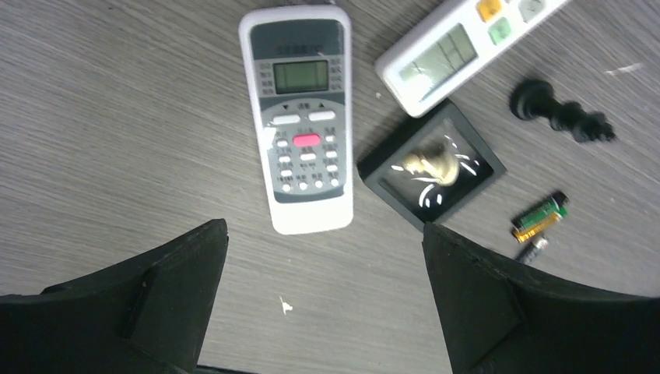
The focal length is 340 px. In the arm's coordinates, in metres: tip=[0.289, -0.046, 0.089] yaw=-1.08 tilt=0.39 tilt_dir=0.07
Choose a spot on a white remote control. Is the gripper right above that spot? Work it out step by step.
White remote control: at (294, 37)
Spot straight below the gripper: (307, 171)
Error right in the picture: about -0.005 m
Error up in the picture: about 0.074 m
Picture right, in the arm's axes = (cos(yaw), sin(yaw)) = (cos(-1.08), sin(-1.08)) = (0.471, -0.882)
Picture up, in the arm's axes = (-sin(yaw), cos(yaw)) = (0.882, 0.471)
Move = error right * picture right + error up * picture up = -0.005 * (0.471, -0.882) + 0.074 * (0.882, 0.471) = (0.063, 0.039) m
Goal = tip + move = (0.289, -0.046) + (0.063, 0.039) = (0.352, -0.007) m
Distance to move = sqrt(0.063^2 + 0.039^2) = 0.074 m
Lined up (within 0.02 m)? 0.074 >= 0.02, so no
